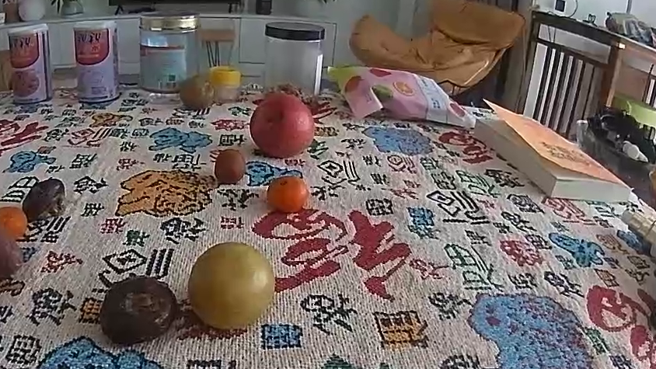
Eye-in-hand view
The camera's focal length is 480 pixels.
> Working left-to-right across the frame, which of the yellow-green fruit at (x=234, y=276) and the book gets handled last, the book or the yellow-green fruit at (x=234, y=276)?
the book
> If the yellow-green fruit at (x=234, y=276) were in the middle of the frame, which direction, left or right, would the camera turn to put the book there instead?
right
